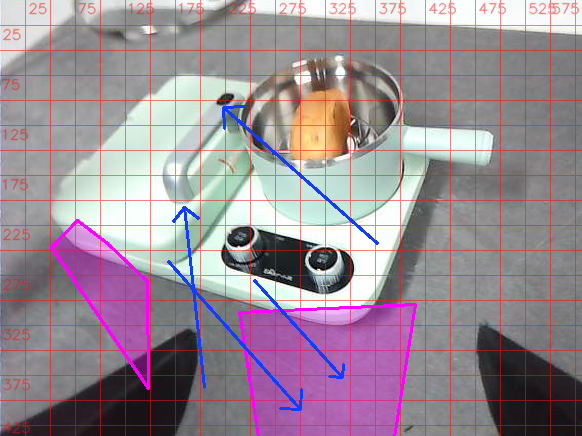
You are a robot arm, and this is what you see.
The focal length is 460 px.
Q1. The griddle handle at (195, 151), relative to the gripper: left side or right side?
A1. I'd say left.

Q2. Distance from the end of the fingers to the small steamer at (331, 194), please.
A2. It's 30.2 cm.

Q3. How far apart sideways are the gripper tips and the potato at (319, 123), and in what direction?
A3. It's 1.6 cm left.

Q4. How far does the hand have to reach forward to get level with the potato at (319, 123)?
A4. Approx. 32.6 cm.

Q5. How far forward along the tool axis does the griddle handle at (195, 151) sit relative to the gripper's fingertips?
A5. The griddle handle at (195, 151) is 34.0 cm ahead.

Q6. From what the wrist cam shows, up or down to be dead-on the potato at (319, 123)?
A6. Up, toward the potato at (319, 123).

